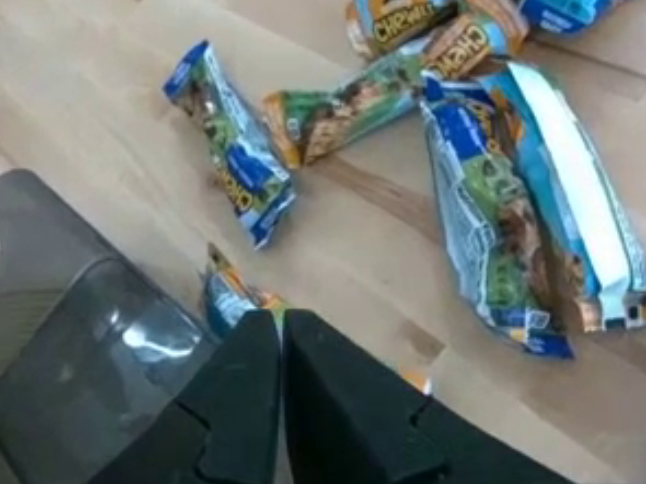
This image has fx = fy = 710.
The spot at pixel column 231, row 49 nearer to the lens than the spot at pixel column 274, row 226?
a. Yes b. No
b
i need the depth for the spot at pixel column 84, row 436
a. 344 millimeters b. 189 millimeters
a
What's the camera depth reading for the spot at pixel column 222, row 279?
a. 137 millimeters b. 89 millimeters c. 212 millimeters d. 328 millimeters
d
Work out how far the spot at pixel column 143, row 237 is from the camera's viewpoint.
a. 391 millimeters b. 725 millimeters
a
